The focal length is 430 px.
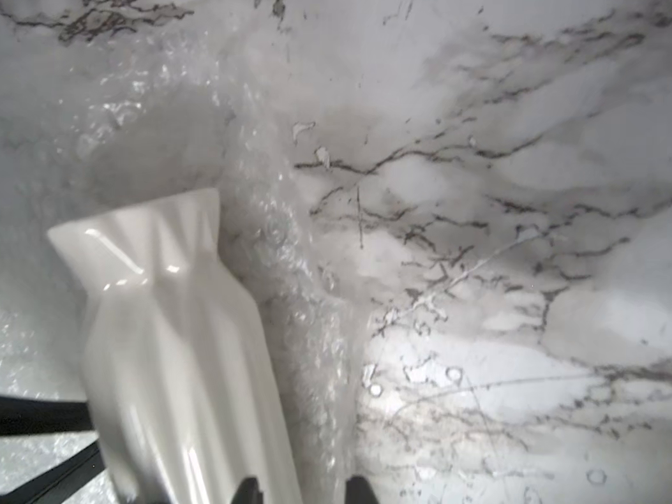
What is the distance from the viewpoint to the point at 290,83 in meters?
0.15

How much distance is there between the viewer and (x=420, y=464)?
16.1 cm

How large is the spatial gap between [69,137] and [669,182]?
210 mm

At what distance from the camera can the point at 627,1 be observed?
11.9cm

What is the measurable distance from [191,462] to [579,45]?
0.15 meters

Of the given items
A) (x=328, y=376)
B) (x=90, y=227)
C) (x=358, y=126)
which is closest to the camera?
(x=90, y=227)

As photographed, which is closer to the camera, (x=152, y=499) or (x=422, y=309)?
(x=152, y=499)

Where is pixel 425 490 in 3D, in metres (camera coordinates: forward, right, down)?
(0.163, 0.033, 0.084)

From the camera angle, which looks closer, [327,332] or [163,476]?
[163,476]

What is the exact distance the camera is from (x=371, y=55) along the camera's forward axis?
5.42 inches

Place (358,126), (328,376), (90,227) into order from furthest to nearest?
(328,376)
(358,126)
(90,227)

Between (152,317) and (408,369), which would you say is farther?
(408,369)

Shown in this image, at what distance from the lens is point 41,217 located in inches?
7.31

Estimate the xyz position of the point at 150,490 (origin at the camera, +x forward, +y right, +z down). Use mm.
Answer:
(121, -55, 66)

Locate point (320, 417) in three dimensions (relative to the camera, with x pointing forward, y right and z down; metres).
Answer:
(0.168, -0.007, 0.061)

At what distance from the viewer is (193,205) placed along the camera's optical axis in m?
0.13

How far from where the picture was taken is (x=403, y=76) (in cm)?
13.7

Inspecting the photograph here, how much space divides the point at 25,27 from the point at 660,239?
0.24 meters

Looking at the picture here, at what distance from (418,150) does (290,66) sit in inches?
1.98

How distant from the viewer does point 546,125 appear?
130 millimetres

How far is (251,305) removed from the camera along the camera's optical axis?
0.14m

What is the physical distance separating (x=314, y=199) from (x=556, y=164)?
0.245 ft

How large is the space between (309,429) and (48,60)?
17.5cm
